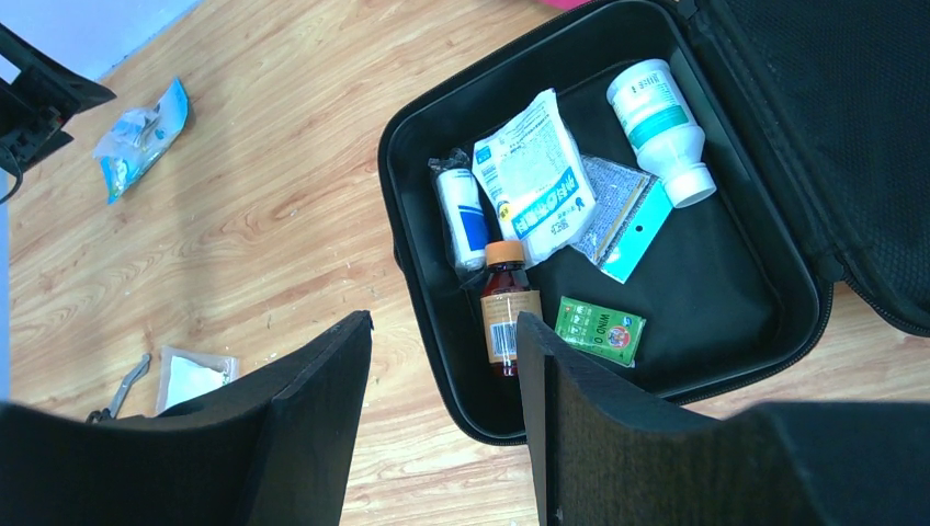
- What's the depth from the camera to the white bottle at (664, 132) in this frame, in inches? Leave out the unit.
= 12
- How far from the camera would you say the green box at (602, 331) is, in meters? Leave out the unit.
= 0.33
